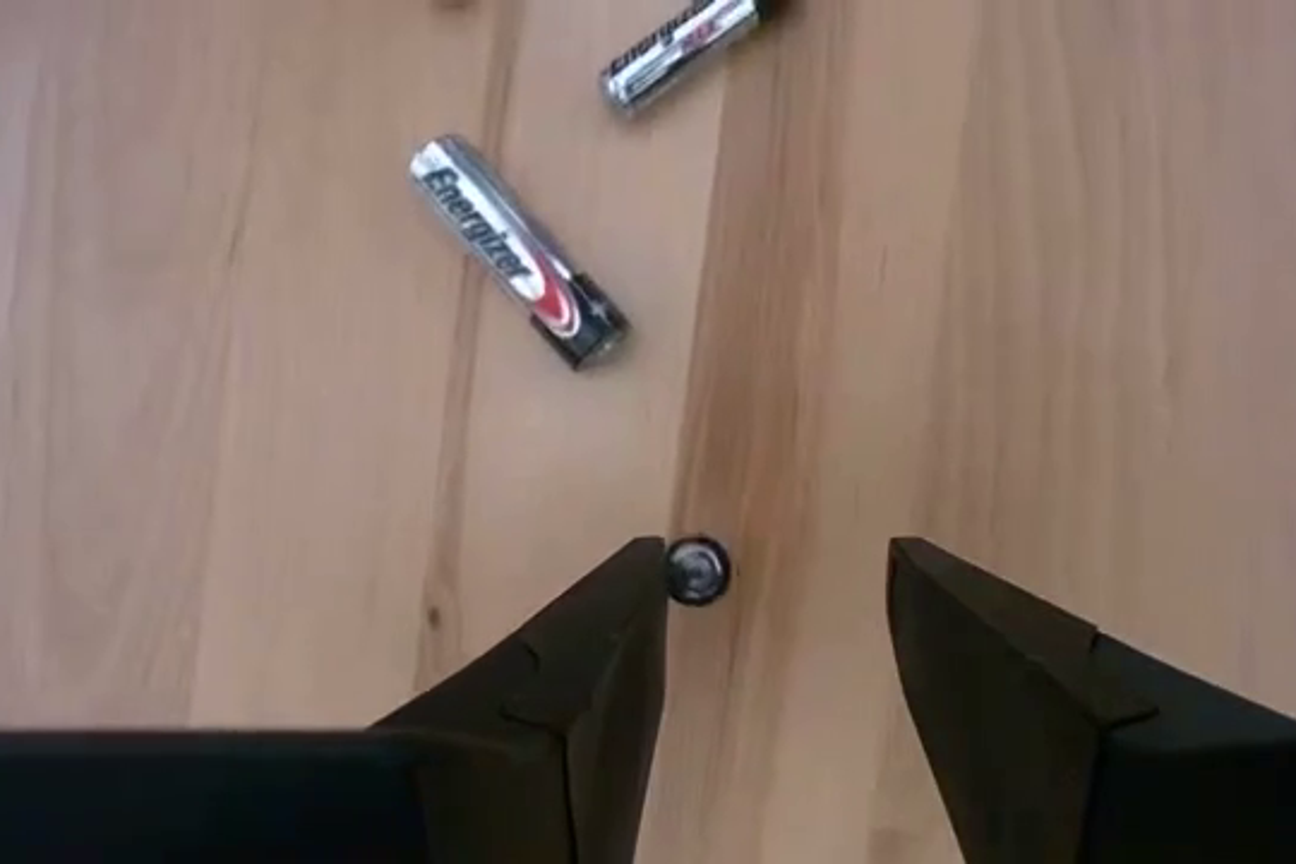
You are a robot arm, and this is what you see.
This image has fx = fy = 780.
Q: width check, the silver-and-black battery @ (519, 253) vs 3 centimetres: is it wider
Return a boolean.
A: false
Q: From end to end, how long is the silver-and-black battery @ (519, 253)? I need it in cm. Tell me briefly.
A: Best guess, 5.0 centimetres.
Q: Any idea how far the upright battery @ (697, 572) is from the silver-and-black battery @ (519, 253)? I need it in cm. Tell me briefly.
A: About 6.8 centimetres.
